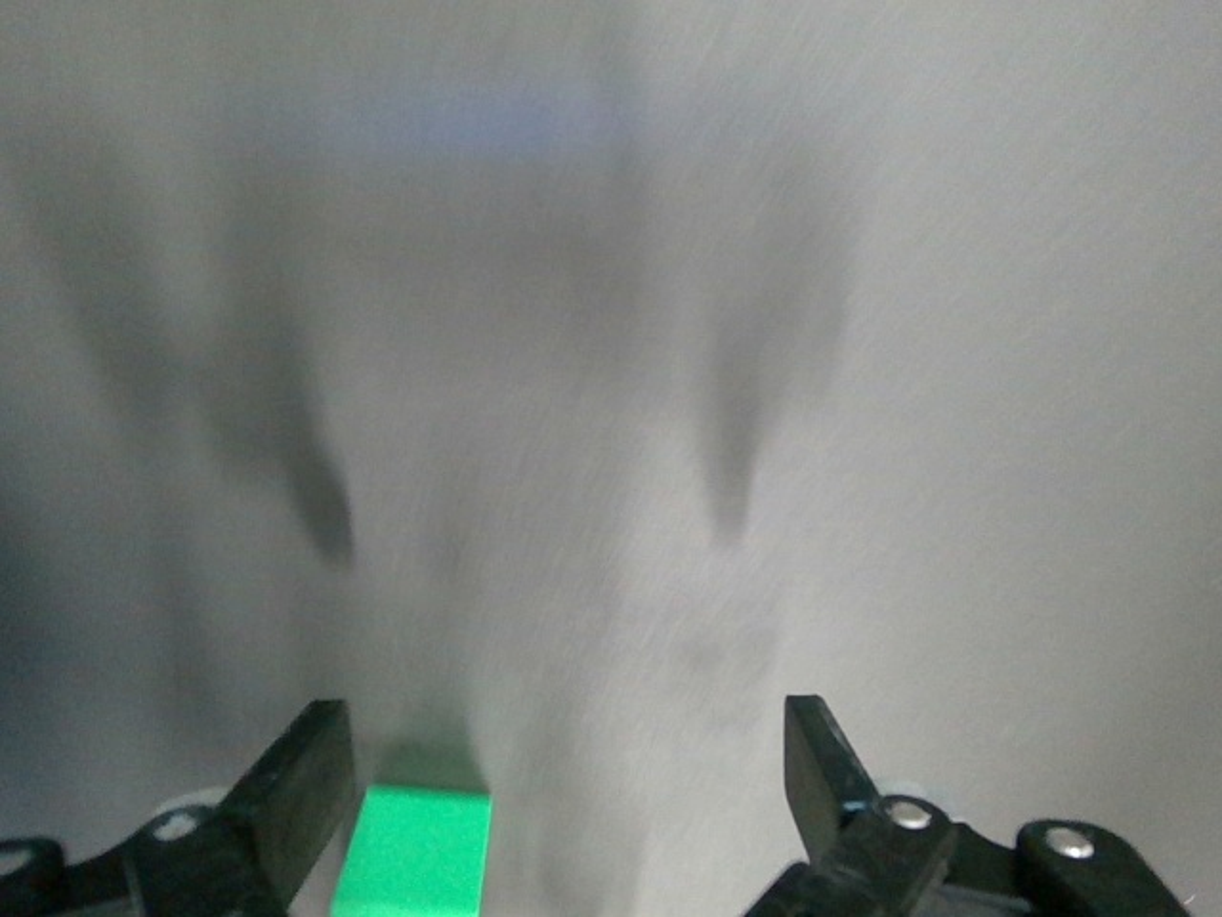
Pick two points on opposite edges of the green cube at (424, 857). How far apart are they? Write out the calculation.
True size ~ 3.4 cm
Edges: (349, 849), (484, 864)
Size in pixels = sqrt((484 - 349)**2 + (864 - 849)**2) = 136 px
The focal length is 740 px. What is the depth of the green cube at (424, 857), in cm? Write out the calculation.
Depth = focal length * true size / size in pixels = 740 * 3.4 / 136 = 18.5 cm
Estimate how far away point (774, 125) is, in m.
0.137
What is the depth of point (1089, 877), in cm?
9.0
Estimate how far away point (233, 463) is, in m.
0.161
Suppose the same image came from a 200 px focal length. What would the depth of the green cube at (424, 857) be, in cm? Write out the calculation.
Depth = focal length * true size / size in pixels = 200 * 3.4 / 136 = 5.0 cm
